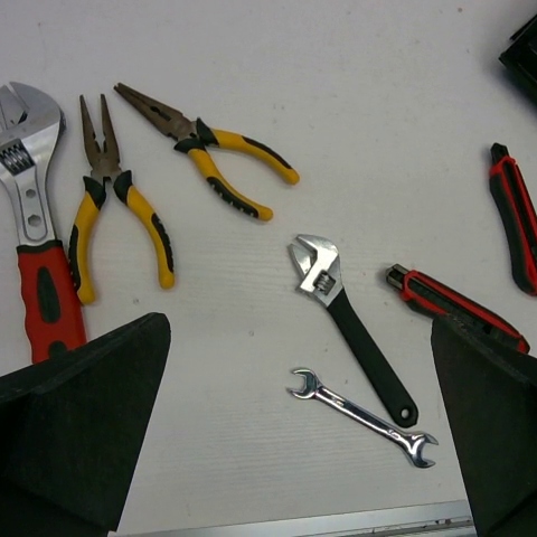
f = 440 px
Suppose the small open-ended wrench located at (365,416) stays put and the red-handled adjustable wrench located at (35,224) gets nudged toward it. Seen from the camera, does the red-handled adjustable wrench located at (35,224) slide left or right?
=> right
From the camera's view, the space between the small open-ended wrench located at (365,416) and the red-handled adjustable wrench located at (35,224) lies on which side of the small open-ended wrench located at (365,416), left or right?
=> left
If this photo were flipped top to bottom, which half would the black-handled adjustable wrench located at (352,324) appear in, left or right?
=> right
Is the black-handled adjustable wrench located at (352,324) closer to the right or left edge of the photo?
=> right
